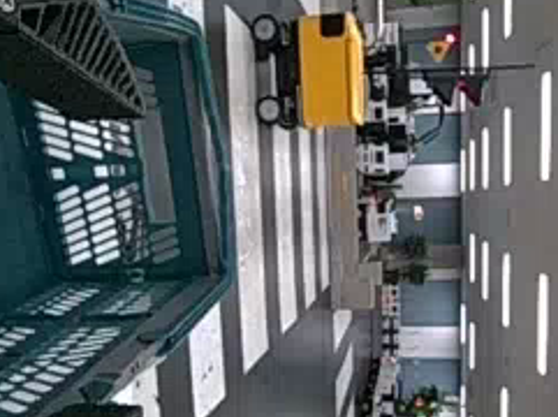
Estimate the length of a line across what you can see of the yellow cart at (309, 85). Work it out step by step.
Real size ≈ 69.9 cm
Opposite edges: (309, 17), (309, 126)
Apparent size = 126 − 17 = 109 px
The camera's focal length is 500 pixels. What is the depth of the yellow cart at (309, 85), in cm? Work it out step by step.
Distance from the camera = focal length × real size / apparent size = 500 × 69.9 / 109 = 320.6 cm
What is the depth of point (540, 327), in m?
6.20
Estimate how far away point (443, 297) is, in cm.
1377.5
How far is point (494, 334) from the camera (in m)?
9.41
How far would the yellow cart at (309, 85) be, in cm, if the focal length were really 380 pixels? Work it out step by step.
Distance from the camera = focal length × real size / apparent size = 380 × 69.9 / 109 = 243.7 cm
